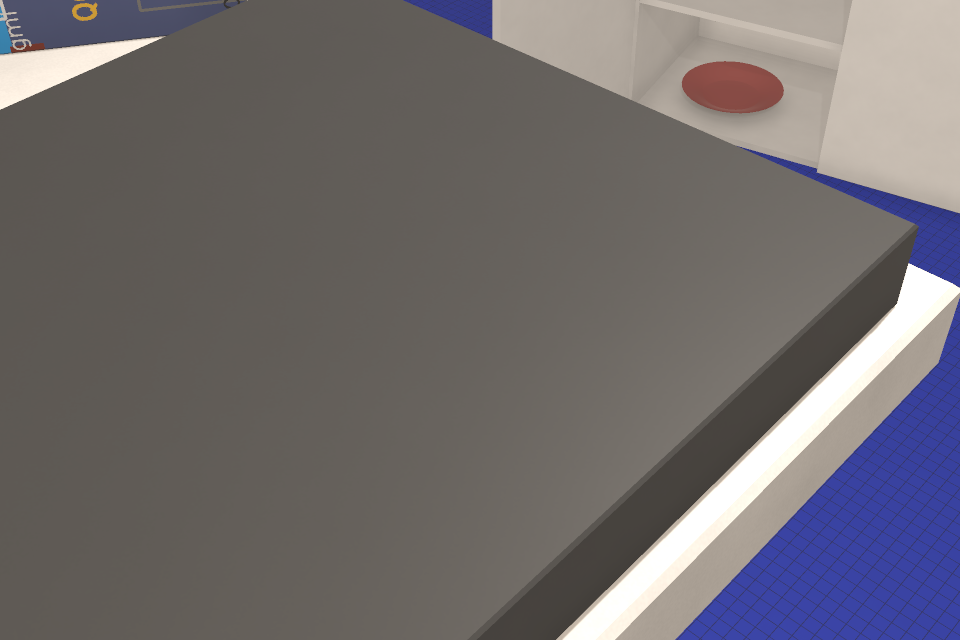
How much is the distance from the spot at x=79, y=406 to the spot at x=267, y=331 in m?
About 0.042m.
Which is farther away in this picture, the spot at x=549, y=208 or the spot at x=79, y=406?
The spot at x=549, y=208.
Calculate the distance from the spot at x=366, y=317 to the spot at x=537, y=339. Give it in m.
About 0.038m.
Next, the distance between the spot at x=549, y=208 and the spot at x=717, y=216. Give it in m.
About 0.041m.
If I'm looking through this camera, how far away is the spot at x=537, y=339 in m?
About 0.261m.
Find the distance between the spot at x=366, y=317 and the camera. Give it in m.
About 0.266m.
